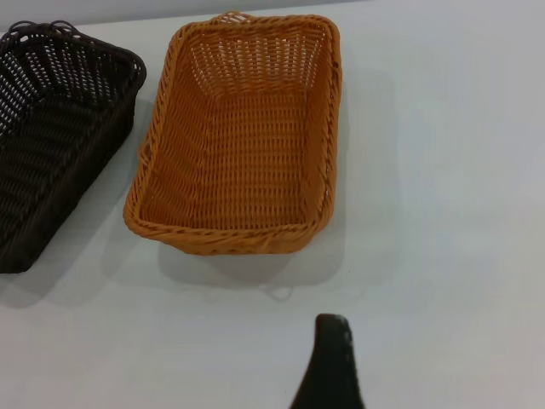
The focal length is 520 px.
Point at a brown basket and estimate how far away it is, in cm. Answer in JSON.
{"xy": [243, 144], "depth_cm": 58.7}
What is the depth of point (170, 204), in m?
0.519
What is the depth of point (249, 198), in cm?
54.9
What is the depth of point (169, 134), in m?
0.529
